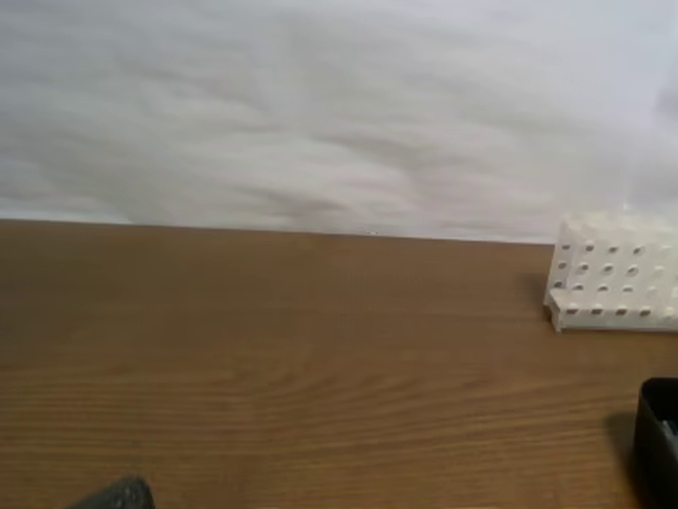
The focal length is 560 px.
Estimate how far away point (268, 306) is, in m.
0.487
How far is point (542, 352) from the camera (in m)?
0.456
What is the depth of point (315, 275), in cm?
54.1
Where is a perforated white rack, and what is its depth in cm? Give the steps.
Location: (654, 274)
Edge pixels: (660, 330), (664, 219)
Span in pixels = sqrt((664 - 660)^2 + (330 - 219)^2) = 111 px
Physical span: about 9.8 cm
Distance = focal length * physical span / span in pixels = 560 * 9.8 / 111 = 49.4 cm
